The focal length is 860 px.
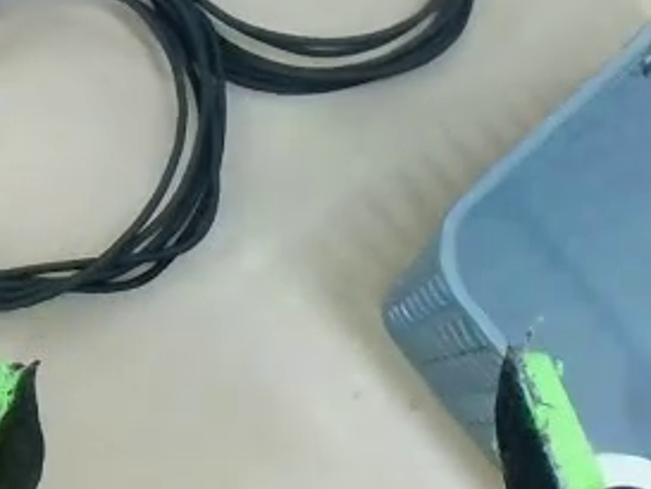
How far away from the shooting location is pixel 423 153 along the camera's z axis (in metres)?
0.40

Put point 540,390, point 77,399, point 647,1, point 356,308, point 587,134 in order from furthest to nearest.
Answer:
point 647,1
point 587,134
point 356,308
point 77,399
point 540,390

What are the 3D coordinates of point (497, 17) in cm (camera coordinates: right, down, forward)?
(8.8, -11.3, 42.2)

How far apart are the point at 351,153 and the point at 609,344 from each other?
0.15 metres

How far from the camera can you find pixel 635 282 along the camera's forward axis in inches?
15.89

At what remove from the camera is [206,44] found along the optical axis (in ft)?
1.21

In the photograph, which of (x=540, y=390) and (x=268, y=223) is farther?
(x=268, y=223)

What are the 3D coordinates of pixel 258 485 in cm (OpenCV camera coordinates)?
(-2.7, 10.3, 35.9)

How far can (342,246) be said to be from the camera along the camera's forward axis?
385mm

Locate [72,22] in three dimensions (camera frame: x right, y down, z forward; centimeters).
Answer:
(-11.9, -10.3, 38.3)

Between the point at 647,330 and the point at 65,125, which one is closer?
the point at 65,125

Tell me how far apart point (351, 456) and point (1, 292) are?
0.537ft

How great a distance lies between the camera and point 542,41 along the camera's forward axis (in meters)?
0.42

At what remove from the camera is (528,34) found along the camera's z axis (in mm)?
423

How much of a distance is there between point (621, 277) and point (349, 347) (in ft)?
0.45

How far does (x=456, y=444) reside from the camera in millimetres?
377

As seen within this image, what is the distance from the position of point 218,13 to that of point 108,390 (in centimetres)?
17.3

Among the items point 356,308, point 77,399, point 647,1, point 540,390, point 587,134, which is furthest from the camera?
point 647,1

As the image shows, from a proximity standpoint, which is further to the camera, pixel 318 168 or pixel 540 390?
pixel 318 168

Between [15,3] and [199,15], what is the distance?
93 millimetres

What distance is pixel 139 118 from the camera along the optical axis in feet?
1.25

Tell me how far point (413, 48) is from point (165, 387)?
0.19 m

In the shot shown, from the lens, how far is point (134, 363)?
14.16 inches
